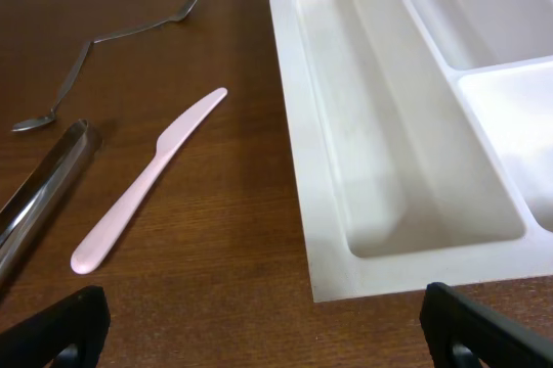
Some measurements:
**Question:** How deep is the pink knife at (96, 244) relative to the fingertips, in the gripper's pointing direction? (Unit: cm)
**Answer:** approximately 10.7 cm

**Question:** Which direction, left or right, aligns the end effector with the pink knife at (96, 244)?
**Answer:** left

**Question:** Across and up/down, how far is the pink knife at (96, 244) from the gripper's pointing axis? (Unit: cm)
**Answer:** left: 11.2 cm; down: 5.9 cm

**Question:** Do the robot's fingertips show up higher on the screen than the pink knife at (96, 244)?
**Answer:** no

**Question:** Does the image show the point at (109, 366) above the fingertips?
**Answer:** no

